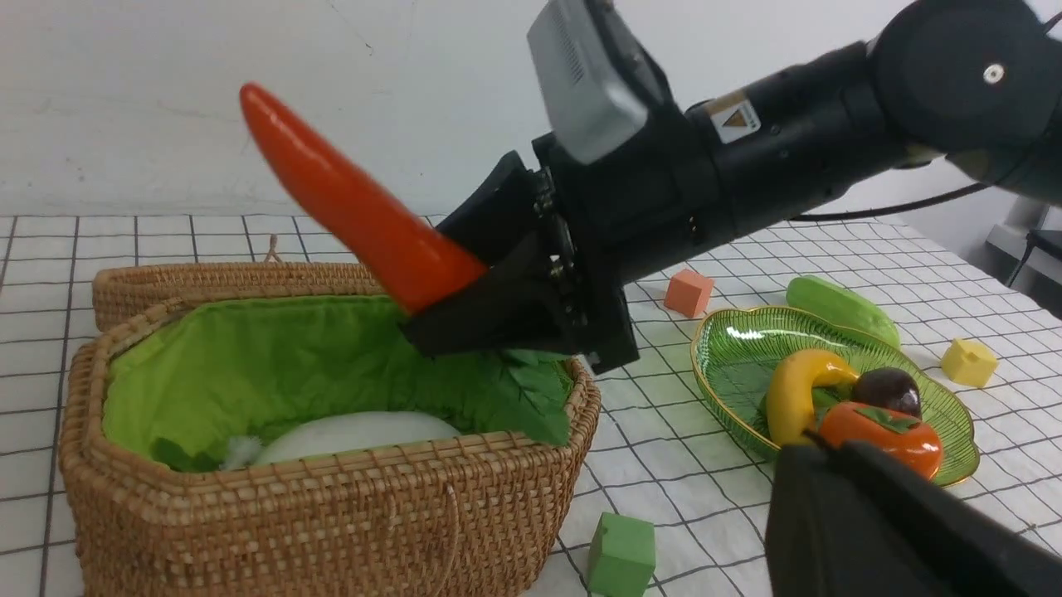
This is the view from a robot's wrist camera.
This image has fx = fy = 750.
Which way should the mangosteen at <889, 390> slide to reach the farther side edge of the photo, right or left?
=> Left
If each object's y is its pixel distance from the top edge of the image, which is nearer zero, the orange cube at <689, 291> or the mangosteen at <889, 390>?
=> The orange cube
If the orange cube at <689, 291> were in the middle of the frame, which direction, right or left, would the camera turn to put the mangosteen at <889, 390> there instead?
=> Right
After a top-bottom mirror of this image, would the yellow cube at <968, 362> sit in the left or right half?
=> Right
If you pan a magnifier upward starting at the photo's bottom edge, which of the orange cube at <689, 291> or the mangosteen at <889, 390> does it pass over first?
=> The mangosteen
